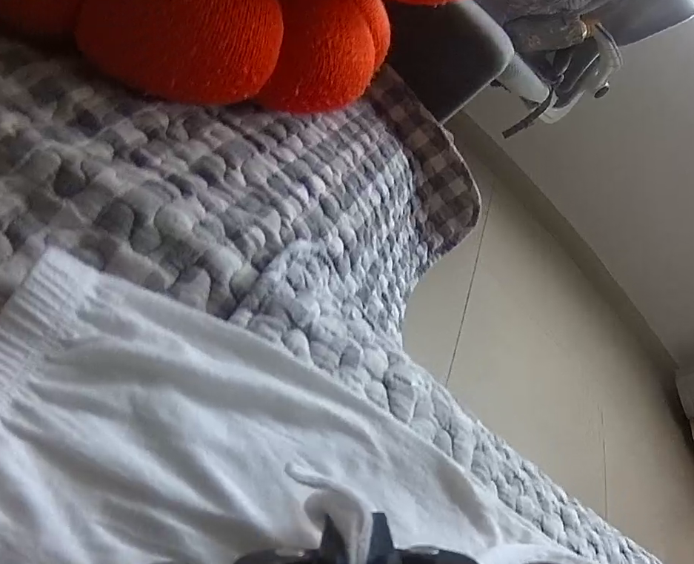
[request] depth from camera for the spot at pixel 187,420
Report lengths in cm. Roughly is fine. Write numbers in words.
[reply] eighteen centimetres
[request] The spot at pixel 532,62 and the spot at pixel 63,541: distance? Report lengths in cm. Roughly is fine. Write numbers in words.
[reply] one hundred forty-three centimetres
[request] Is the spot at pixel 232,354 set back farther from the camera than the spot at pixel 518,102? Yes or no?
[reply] no
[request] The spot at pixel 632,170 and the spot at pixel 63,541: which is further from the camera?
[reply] the spot at pixel 632,170
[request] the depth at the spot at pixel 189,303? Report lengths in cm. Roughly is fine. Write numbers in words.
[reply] twenty-four centimetres
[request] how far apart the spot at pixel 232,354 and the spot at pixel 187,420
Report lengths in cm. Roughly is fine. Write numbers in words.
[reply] four centimetres
